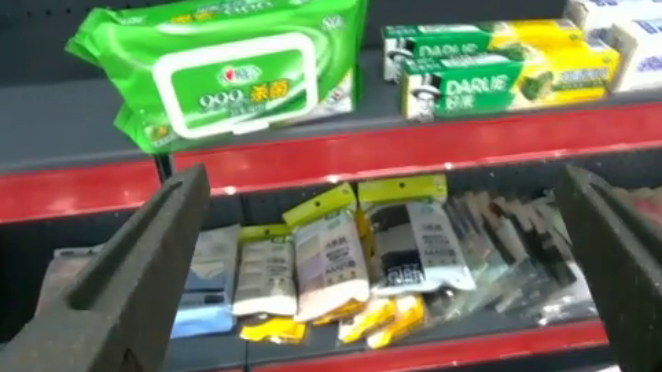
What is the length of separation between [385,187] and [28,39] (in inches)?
21.77

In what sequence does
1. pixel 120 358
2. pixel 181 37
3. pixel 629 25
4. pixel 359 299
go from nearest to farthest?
1. pixel 120 358
2. pixel 181 37
3. pixel 629 25
4. pixel 359 299

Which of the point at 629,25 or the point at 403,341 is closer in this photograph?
the point at 629,25

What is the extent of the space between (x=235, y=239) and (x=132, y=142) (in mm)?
427

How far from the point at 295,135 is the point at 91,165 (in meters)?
0.18

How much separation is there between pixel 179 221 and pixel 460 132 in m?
0.35

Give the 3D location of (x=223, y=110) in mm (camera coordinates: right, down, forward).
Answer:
(-87, -61, 370)

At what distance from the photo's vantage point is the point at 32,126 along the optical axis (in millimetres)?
430

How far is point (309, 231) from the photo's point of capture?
802 millimetres

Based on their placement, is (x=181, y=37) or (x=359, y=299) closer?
(x=181, y=37)

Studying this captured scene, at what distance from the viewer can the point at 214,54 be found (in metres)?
0.34

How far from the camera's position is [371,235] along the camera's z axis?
0.77m

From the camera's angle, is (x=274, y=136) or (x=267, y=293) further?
(x=267, y=293)

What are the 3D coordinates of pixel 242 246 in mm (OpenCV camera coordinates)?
(-159, 109, 813)

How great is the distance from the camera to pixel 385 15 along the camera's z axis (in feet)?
1.95

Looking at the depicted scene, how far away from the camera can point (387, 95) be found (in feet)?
1.44

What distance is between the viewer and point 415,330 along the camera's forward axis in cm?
71.1

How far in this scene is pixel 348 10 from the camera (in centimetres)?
34.9

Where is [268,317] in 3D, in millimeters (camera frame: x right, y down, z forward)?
(-103, 217, 742)

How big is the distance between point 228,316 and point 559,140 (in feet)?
1.80

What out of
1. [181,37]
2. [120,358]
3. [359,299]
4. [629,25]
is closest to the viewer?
[120,358]

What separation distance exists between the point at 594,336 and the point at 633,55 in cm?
54.5

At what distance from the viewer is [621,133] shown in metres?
0.43
